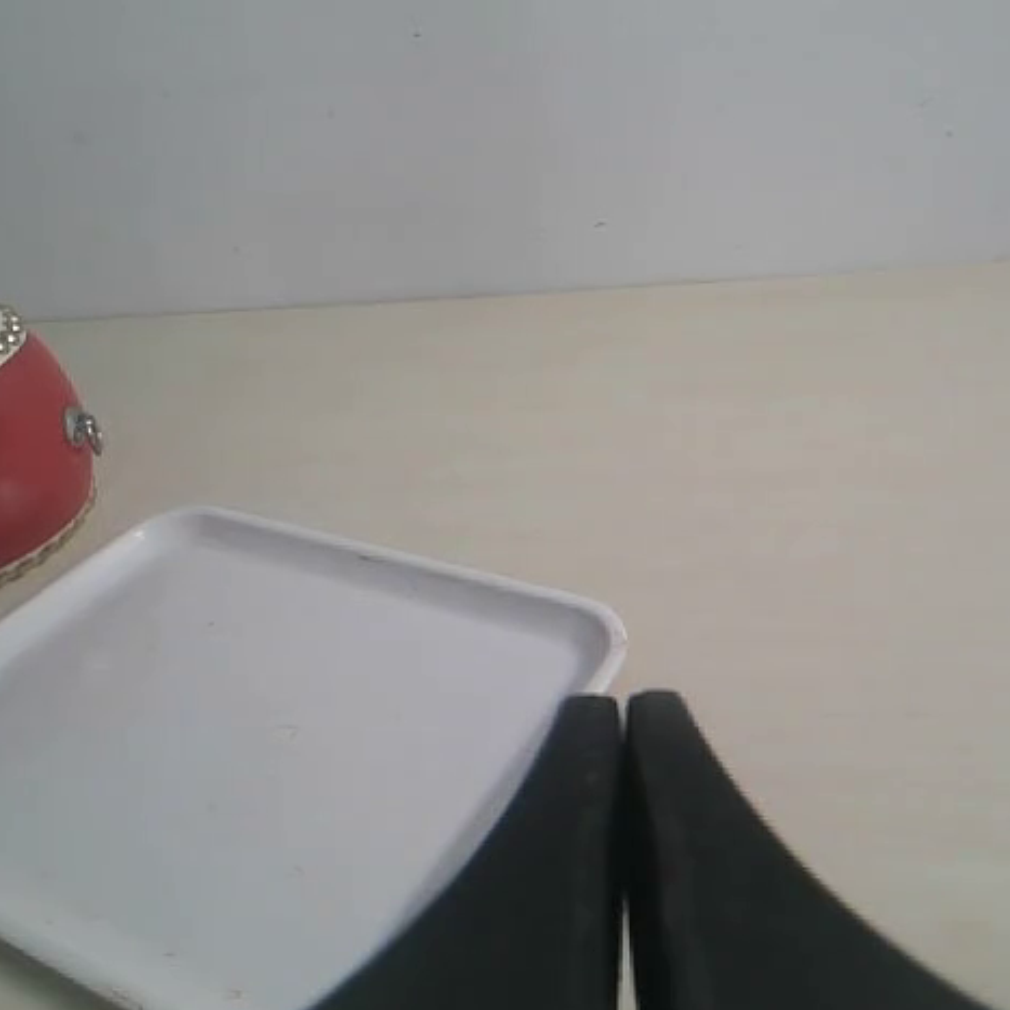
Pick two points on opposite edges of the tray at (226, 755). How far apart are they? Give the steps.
Actual size: about 20.3 cm
Opposite edges: (39, 959), (375, 547)
Apparent size = sqrt((375 - 39)^2 + (959 - 547)^2) = 532 px
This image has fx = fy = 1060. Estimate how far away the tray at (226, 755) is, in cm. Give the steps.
Distance = focal length * actual size / apparent size = 1060 * 20.3 / 532 = 40.4 cm
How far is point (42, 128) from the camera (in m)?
0.685
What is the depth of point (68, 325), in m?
0.750
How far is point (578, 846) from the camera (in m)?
0.084
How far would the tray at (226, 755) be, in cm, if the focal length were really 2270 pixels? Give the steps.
Distance = focal length * actual size / apparent size = 2270 * 20.3 / 532 = 86.6 cm
